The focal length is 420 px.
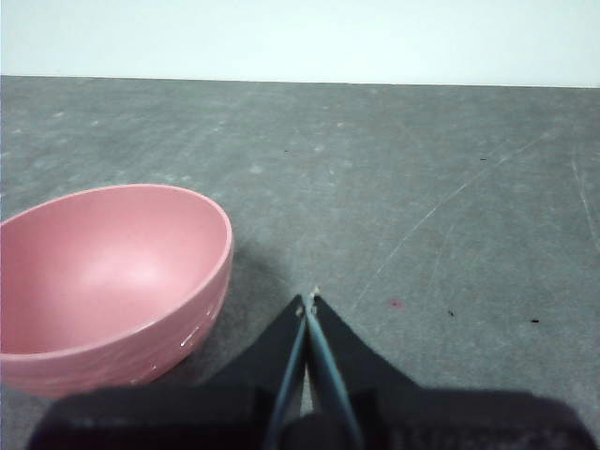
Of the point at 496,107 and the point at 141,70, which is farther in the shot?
the point at 141,70

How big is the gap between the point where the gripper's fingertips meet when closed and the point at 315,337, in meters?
0.027

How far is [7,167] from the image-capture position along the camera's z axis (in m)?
0.490

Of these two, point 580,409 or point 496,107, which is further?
point 496,107

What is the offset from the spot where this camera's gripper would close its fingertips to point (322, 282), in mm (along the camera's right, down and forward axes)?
(12, 18, 181)

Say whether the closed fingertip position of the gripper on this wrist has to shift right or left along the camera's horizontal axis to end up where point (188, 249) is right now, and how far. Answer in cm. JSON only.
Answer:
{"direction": "left", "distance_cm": 7.9}

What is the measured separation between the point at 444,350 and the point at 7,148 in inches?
22.21

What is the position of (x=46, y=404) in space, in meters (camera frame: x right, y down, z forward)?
(-0.147, 0.102, 0.238)

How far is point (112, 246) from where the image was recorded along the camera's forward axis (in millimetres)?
297

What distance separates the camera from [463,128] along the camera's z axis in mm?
555

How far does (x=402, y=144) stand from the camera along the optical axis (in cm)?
51.9

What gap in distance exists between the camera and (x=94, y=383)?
18.1 cm

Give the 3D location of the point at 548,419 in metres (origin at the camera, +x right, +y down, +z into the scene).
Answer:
(0.030, 0.025, 0.053)

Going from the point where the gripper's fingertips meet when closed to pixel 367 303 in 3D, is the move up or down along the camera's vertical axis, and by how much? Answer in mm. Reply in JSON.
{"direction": "down", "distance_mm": 30}

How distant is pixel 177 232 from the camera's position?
0.287 m

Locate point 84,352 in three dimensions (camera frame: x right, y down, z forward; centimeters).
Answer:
(-8.8, 5.1, 16.9)

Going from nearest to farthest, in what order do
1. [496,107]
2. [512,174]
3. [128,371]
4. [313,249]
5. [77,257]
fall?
[128,371] < [77,257] < [313,249] < [512,174] < [496,107]

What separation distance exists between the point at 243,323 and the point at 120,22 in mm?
694

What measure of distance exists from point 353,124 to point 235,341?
0.392m

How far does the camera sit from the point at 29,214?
268mm

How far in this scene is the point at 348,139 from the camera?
0.539 meters

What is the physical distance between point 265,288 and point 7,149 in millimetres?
433

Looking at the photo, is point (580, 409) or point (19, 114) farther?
point (19, 114)

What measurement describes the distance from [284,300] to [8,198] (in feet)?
1.066

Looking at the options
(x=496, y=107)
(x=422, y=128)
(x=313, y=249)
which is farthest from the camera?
(x=496, y=107)

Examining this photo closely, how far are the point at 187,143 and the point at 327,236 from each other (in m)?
0.269

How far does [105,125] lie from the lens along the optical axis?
0.594 m
